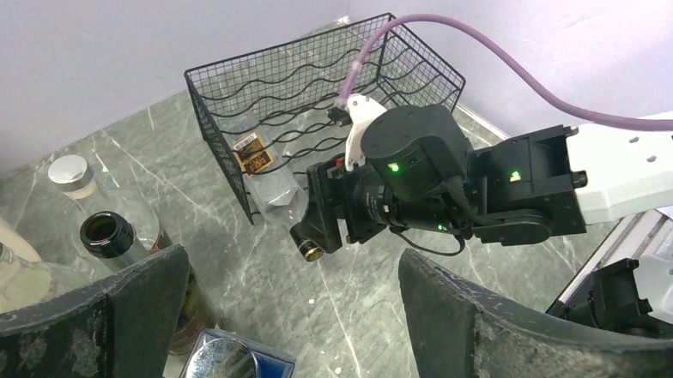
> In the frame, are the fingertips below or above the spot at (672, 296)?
above
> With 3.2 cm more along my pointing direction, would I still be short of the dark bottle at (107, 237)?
yes
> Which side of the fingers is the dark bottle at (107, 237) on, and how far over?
12.6 cm to the left
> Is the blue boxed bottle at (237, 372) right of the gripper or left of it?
left
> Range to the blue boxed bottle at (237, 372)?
around 17.5 cm
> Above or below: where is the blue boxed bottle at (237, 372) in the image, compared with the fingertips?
below
